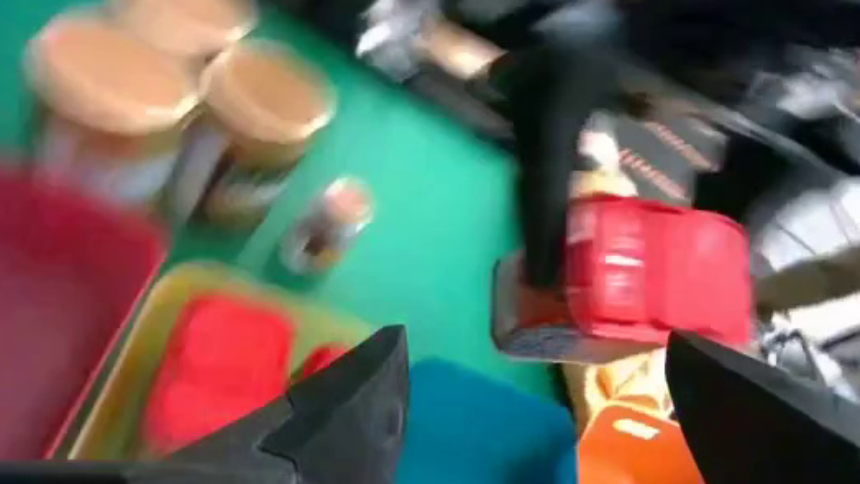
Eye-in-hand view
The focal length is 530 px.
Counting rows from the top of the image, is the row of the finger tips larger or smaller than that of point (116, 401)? Smaller.
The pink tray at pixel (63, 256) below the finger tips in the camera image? No.
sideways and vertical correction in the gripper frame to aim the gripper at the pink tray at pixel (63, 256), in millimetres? 224 mm to the left / 35 mm down.
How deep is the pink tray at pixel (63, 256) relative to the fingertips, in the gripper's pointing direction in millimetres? Approx. 148 mm.
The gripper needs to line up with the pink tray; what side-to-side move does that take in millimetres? 224 mm to the left.
